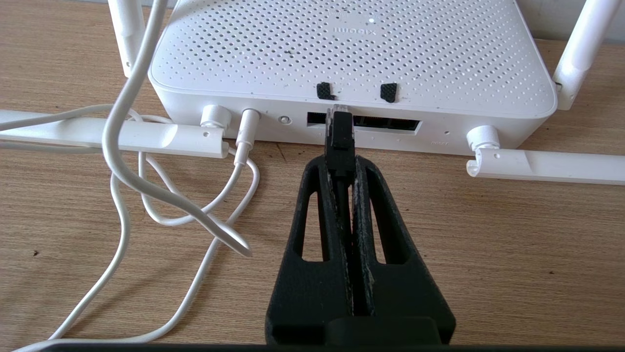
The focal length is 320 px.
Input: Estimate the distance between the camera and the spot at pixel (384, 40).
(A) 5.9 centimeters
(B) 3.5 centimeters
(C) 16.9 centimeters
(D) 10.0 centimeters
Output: C
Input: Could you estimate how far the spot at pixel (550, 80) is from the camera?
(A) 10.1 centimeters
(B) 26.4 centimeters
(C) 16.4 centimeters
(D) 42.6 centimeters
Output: C
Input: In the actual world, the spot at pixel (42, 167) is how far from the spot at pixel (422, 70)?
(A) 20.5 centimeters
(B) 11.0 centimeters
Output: A
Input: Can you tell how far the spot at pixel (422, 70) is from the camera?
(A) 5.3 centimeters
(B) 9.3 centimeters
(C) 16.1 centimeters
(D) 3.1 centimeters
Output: C
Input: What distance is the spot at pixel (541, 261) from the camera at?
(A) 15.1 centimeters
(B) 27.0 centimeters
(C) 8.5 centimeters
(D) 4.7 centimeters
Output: A
